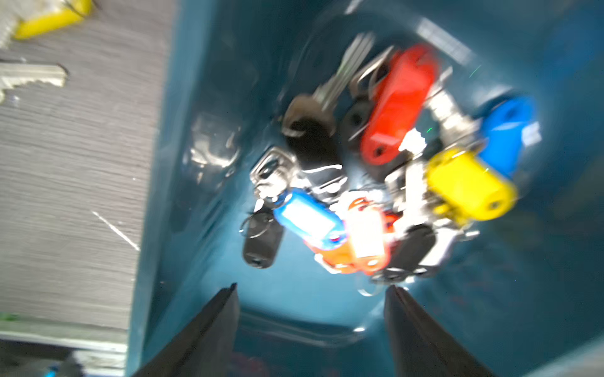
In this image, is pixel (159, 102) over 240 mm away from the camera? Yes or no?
No.
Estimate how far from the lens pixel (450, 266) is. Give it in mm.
132 mm.
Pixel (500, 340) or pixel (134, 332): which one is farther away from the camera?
Pixel (500, 340).
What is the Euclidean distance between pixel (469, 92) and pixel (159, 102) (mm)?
147 mm.
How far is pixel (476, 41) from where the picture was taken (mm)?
88 mm.
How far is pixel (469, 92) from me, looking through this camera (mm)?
97 mm.
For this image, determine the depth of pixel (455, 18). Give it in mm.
85 mm.
